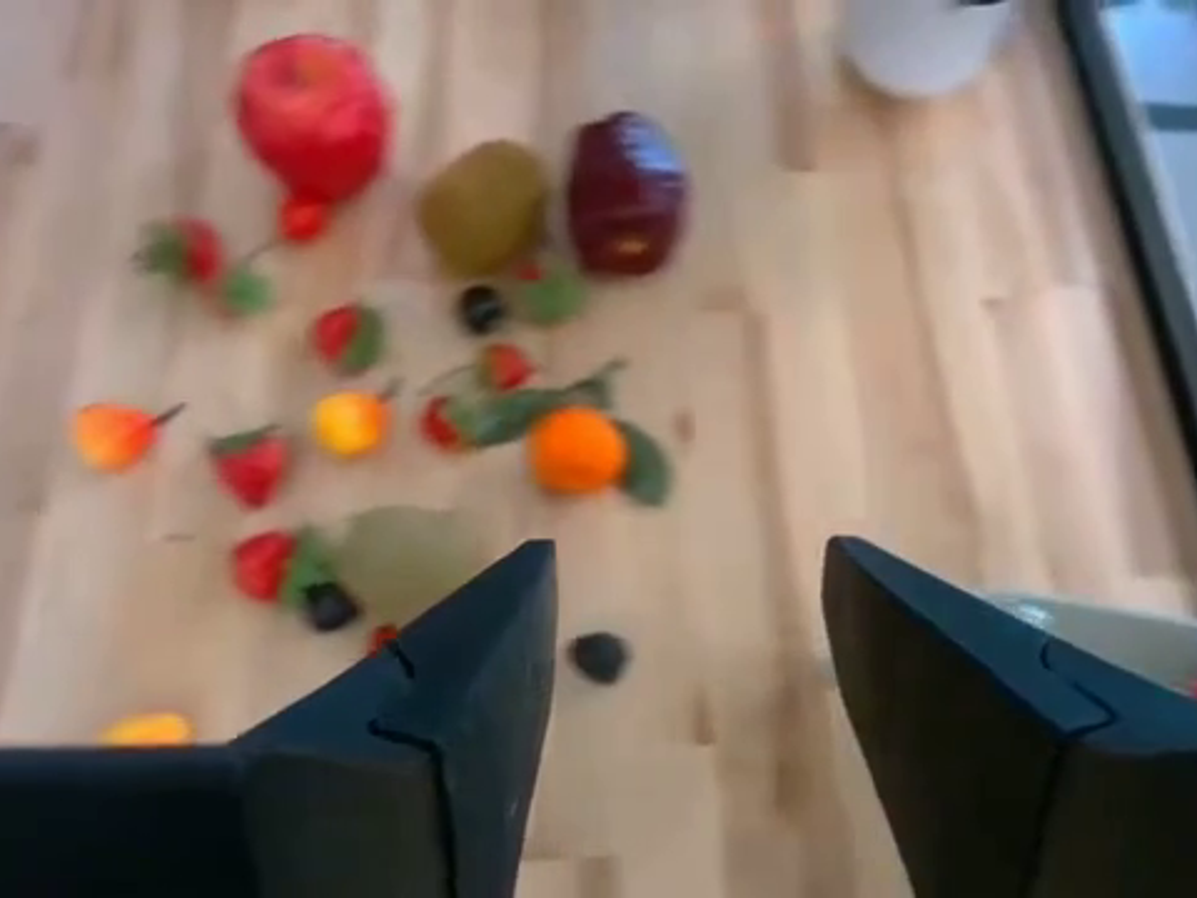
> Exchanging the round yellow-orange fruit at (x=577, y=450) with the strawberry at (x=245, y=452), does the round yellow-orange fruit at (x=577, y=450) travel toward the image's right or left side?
left
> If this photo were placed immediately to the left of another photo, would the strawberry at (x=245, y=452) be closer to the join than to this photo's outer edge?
no
